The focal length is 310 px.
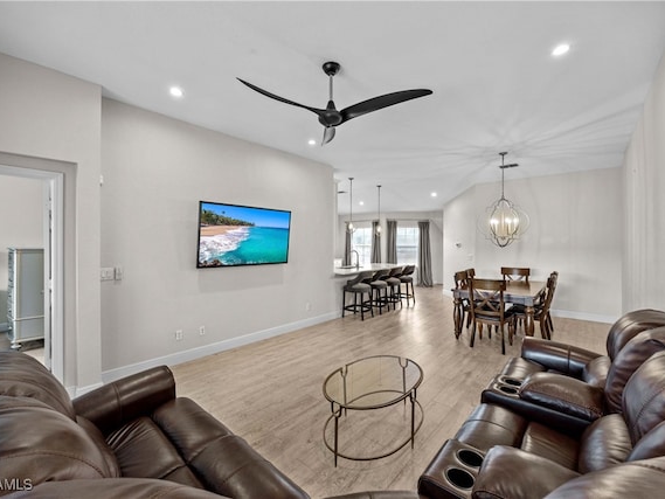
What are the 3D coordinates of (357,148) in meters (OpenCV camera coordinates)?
(0.38, -1.58, 4.86)

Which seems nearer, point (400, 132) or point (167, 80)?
point (167, 80)

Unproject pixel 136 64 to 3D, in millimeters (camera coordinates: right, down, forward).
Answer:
(-1668, -1566, 2579)

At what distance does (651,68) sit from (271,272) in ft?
15.2

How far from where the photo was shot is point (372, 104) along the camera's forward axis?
7.89 feet

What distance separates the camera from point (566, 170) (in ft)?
19.9

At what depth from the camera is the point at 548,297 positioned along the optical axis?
15.0ft

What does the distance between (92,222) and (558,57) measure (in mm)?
4280

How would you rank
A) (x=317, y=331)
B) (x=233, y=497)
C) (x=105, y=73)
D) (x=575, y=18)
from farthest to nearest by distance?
(x=317, y=331) > (x=105, y=73) > (x=575, y=18) > (x=233, y=497)

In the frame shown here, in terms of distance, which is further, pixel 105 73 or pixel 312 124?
pixel 312 124

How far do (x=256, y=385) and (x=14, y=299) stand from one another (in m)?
3.73

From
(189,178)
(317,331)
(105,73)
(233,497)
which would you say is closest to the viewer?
(233,497)

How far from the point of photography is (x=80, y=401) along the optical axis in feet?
5.38

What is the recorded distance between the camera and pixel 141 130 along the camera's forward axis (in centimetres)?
341

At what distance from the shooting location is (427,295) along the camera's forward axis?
897 centimetres

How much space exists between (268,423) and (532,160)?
18.9 ft

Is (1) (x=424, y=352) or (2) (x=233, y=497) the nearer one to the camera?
(2) (x=233, y=497)

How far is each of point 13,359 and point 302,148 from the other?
4.20m

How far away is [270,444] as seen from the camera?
227 cm

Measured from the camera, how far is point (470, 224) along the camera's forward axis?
782 centimetres

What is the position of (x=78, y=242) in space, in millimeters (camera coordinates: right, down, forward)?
(-2324, -64, 2771)

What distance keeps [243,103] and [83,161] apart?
162cm

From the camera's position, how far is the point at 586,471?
129cm
